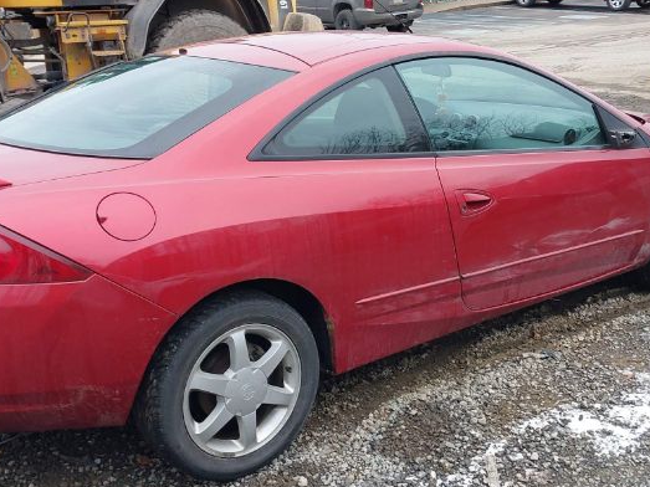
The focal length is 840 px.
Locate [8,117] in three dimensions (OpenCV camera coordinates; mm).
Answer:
(-1372, -546, 3651)

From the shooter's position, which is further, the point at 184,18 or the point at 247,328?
the point at 184,18

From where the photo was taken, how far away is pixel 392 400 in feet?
11.9

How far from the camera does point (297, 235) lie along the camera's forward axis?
3.00 metres

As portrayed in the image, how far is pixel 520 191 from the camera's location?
371 cm

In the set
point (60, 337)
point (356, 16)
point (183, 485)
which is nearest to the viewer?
point (60, 337)

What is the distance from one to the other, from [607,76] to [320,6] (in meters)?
11.2

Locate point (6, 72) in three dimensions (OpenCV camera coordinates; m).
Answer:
(-3.25, -1.75, 8.61)

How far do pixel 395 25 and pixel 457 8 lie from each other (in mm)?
11111

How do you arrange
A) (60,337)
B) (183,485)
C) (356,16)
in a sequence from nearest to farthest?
(60,337) < (183,485) < (356,16)

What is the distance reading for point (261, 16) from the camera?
9.96 m

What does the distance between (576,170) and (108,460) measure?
2460 millimetres

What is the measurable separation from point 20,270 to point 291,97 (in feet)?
3.96

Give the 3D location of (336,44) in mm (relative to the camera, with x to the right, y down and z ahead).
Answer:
(49, -862, 3634)

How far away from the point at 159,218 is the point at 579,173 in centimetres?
219

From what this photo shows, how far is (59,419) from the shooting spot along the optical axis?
269cm

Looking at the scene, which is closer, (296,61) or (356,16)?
(296,61)

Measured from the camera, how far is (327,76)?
331cm

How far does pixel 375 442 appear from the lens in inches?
130

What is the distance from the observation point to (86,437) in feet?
10.8

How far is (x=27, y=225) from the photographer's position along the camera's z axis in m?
2.54

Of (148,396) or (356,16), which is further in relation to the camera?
(356,16)

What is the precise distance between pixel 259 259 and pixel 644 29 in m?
22.0
